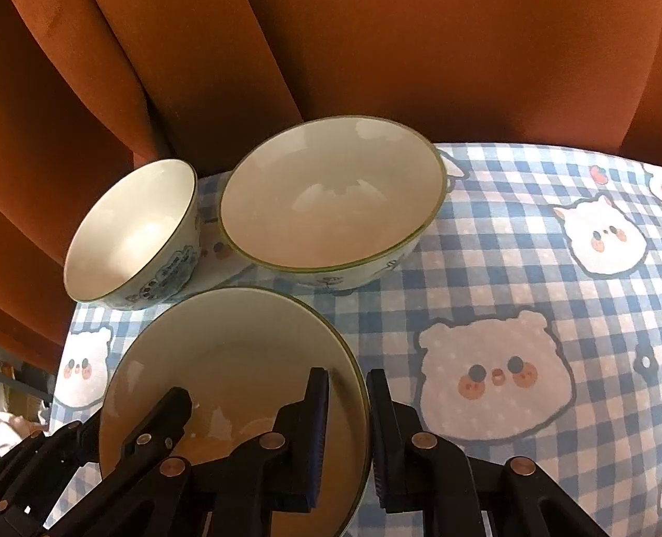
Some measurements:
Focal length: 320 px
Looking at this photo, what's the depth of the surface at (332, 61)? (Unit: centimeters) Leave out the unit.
20.4

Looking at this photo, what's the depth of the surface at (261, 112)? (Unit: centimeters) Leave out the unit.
23.5

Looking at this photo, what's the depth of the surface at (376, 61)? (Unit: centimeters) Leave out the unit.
20.4

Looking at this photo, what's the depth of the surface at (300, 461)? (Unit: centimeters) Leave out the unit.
6.8

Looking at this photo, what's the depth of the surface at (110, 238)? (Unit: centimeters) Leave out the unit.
22.0

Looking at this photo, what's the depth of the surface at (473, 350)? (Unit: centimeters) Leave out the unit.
16.8

